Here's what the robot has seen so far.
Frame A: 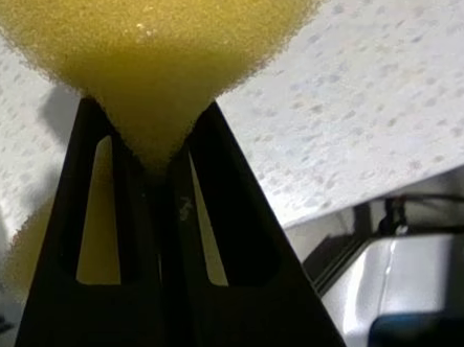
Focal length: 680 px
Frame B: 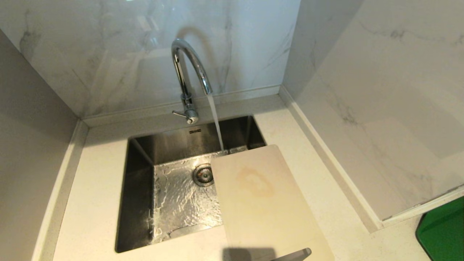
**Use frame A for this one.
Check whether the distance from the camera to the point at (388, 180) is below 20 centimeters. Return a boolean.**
false

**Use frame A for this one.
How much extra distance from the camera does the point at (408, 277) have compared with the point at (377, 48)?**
That's about 68.4 centimeters.

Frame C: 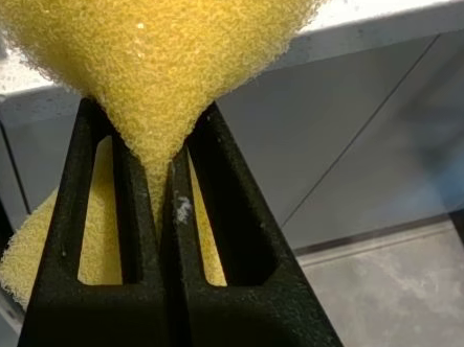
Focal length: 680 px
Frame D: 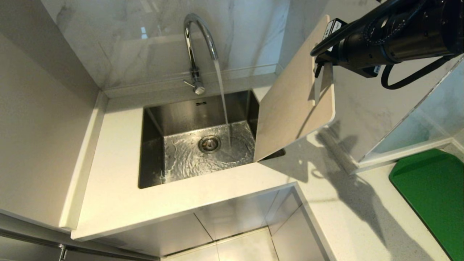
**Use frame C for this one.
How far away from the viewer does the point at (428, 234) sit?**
It's 110.4 centimeters away.

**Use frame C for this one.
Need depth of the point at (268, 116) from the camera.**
Estimated at 54.5 centimeters.

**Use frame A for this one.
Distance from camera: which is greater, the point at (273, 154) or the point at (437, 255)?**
The point at (437, 255) is the farther one.

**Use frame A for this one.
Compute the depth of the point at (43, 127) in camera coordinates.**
Its depth is about 30.4 centimeters.

